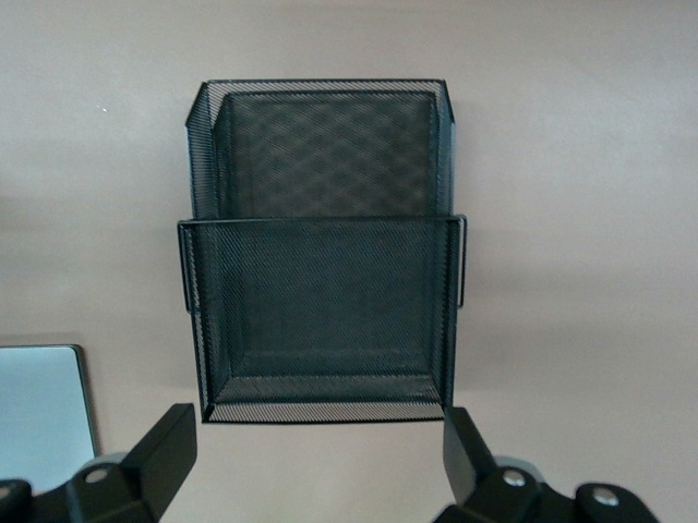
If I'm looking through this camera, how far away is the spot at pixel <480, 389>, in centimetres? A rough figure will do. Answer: Looks like 57cm.
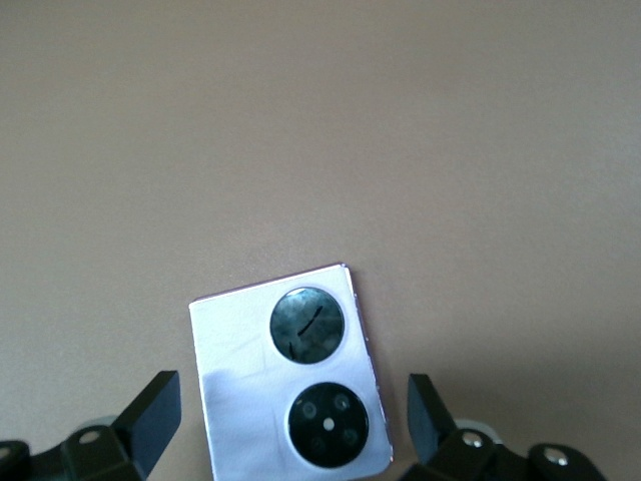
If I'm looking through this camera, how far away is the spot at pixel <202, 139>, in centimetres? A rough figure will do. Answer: Looks like 22cm.
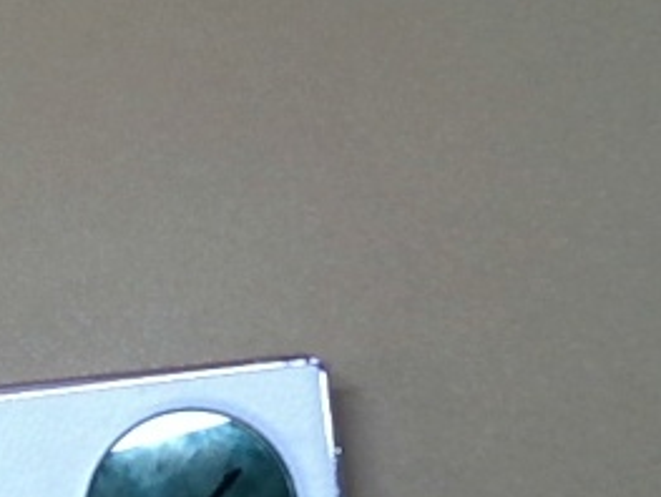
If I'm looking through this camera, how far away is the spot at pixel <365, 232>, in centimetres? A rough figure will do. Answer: Looks like 18cm.
